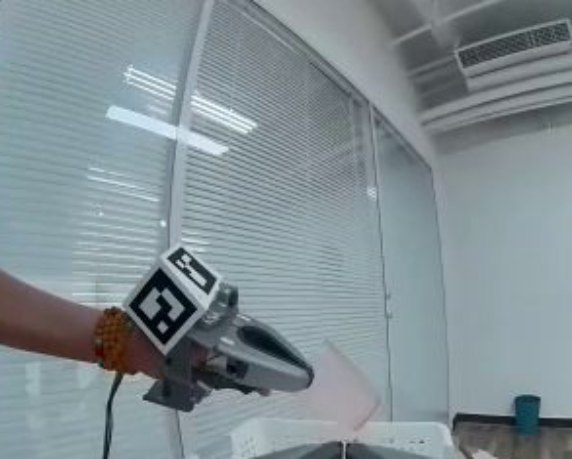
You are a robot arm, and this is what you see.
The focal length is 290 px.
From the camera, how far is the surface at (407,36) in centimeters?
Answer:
192 cm
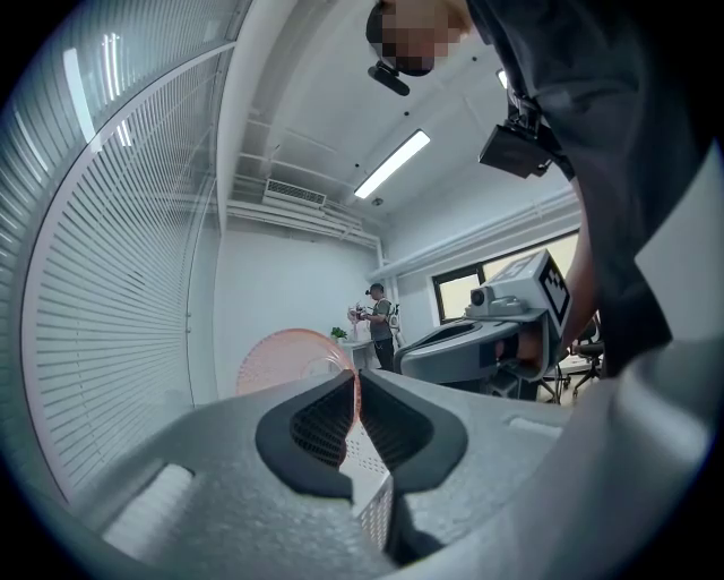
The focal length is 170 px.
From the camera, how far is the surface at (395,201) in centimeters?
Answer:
304 cm
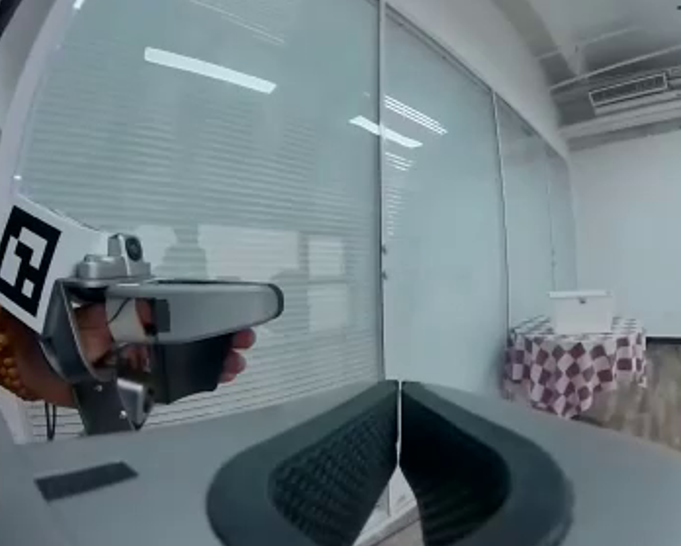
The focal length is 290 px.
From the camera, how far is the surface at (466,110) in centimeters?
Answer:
146 cm
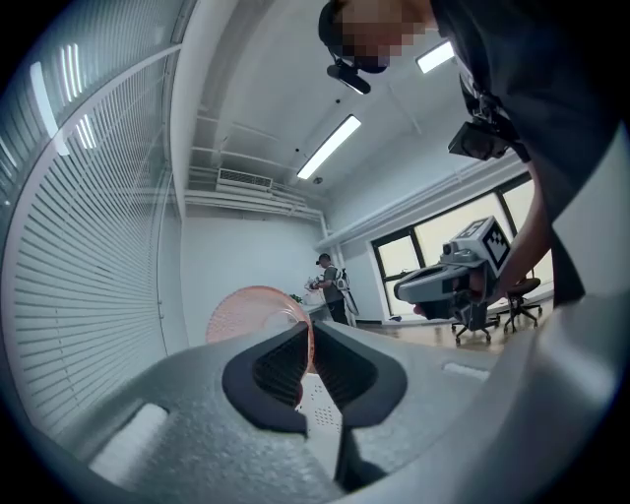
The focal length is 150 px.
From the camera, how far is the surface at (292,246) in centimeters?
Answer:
317 cm
